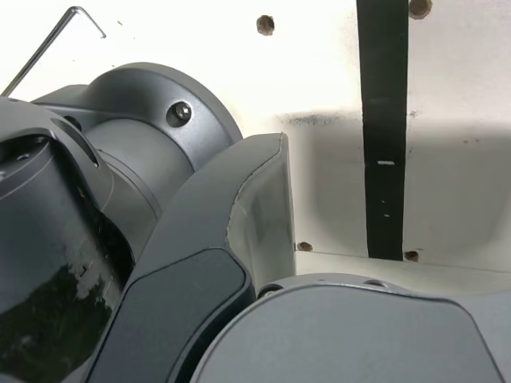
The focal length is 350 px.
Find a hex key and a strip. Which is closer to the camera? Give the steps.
Hex key: pixel (45, 44), depth ≈ 19.4 cm
Strip: pixel (384, 133), depth ≈ 16.7 cm
Depths: 16.7 < 19.4
Closer: strip
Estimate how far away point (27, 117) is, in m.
0.108
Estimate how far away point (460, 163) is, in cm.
16.5
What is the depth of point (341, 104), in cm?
16.5
